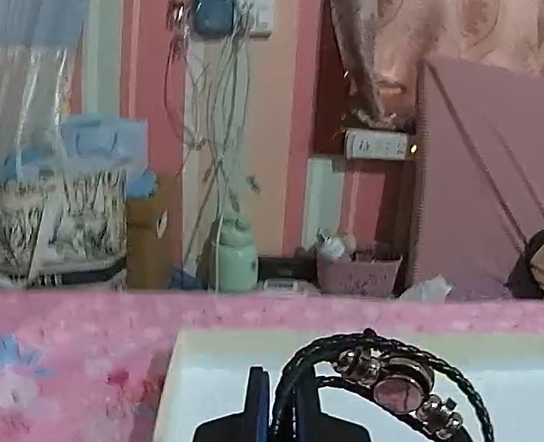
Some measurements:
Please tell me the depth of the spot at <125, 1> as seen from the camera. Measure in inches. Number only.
38.5

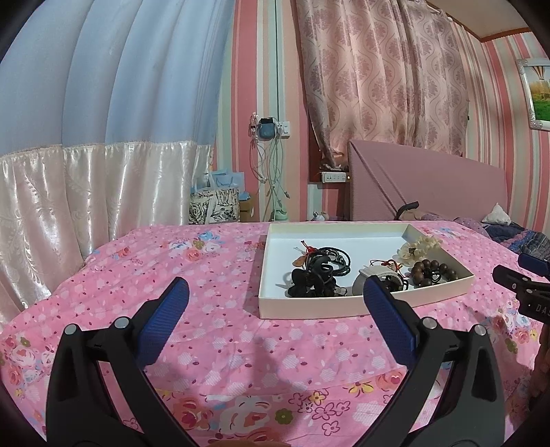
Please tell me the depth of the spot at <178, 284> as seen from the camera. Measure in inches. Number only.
3.8

